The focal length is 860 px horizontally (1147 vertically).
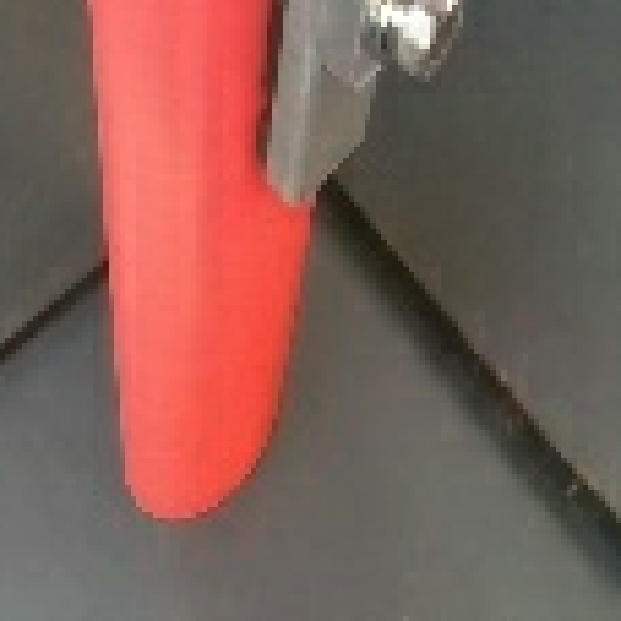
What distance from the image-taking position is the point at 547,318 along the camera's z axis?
0.240 m

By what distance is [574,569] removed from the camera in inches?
9.39

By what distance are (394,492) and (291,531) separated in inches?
1.17

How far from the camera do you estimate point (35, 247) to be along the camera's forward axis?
0.777 ft

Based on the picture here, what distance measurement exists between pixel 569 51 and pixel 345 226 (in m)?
0.076

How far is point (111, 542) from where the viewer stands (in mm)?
225

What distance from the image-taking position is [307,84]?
0.135 m

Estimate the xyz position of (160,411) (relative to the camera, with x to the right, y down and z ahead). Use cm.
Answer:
(-3.6, 1.8, 20.2)

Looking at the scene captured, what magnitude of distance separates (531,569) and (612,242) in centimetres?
6.7

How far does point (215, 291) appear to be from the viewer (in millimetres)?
180

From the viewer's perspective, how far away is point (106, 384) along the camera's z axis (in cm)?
24.3

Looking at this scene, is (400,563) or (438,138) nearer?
(400,563)

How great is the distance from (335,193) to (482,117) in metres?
0.053

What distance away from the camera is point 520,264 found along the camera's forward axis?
0.244m

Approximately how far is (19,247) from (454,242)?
0.124m

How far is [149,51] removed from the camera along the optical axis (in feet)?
0.459

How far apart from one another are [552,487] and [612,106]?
3.06 inches

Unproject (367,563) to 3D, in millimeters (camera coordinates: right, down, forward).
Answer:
(14, 49, 232)

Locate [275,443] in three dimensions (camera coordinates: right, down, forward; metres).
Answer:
(-0.010, 0.028, 0.243)
